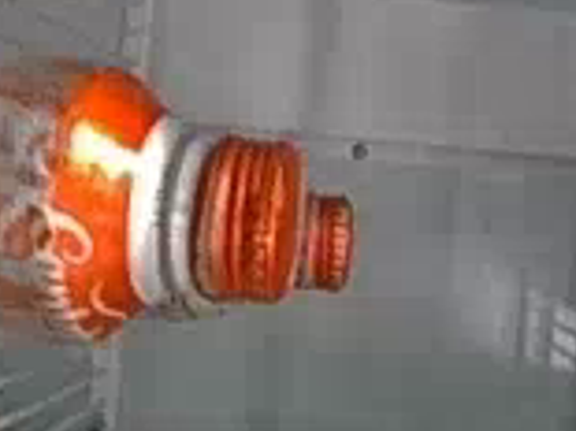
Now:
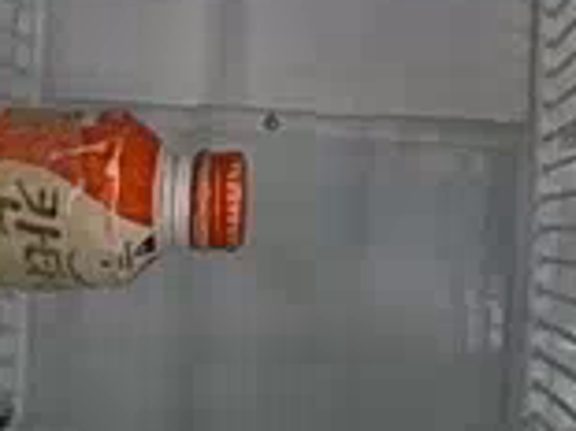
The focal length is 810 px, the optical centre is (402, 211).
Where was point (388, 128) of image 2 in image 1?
[474, 161]
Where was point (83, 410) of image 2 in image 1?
[167, 423]
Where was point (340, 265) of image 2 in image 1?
[420, 294]
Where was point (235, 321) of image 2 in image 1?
[316, 344]
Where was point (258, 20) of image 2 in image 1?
[352, 51]
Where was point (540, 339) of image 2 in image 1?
out of view
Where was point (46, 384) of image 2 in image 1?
[133, 396]
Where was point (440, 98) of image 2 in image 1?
[528, 134]
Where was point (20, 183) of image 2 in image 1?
hidden
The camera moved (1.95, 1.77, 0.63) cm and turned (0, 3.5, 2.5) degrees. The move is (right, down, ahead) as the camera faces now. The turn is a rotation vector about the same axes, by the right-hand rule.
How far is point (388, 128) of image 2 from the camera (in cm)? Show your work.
Same point in image 1: (474, 161)
Lens distortion: small
Without the rotation = (474, 161) rotated by (0, -3.5, -2.5) degrees = (422, 159)
Parallax in x = 422 − 388 = 34 px
Pixels from centre = 422 − 402 = 20 px
Depth = (focal length × move right − pixels from centre × move ahead) ÷ parallax = (810 × 1.95 − 20 × 0.63) ÷ 34 = (1579.5 − 12.6) ÷ 34 = 1566.9 ÷ 34 = 46.1 cm
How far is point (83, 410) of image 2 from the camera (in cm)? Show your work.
Same point in image 1: (167, 423)
Lens distortion: small
Without the rotation = (167, 423) rotated by (0, -3.5, -2.5) degrees = (122, 438)
Parallax in x = 122 − 83 = 39 px
Pixels from centre = 122 − 402 = -280 px
Depth = (focal length × move right − pixels from centre × move ahead) ÷ parallax = (810 × 1.95 − (-280) × 0.63) ÷ 39 = (1579.5 − (-176.4)) ÷ 39 = 1755.9 ÷ 39 = 45.0 cm
